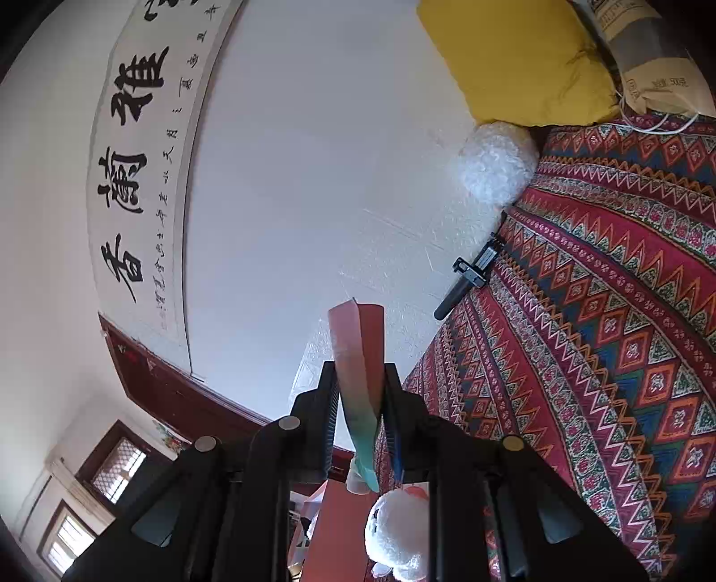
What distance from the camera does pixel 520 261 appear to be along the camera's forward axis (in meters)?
0.41

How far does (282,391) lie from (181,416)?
1363 millimetres

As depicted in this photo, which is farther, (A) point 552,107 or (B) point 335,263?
(B) point 335,263

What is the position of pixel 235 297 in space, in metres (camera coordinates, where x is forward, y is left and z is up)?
(0.873, 0.399, -0.004)

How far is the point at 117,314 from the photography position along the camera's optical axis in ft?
3.58

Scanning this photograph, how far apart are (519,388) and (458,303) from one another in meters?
0.36

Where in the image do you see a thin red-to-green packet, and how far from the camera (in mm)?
(358, 358), 100 mm

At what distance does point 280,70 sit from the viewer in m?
0.52

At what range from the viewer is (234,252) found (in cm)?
79.4

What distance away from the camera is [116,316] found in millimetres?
1103

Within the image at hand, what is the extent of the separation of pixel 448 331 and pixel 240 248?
0.63 metres

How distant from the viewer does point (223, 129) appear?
24.28 inches

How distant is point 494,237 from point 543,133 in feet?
0.91

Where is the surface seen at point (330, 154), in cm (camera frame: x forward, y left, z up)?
(61.4, 5.8, 34.7)

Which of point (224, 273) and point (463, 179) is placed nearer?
point (463, 179)

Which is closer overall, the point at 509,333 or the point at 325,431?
the point at 325,431

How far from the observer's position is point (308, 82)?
0.53 m

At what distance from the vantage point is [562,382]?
222 millimetres
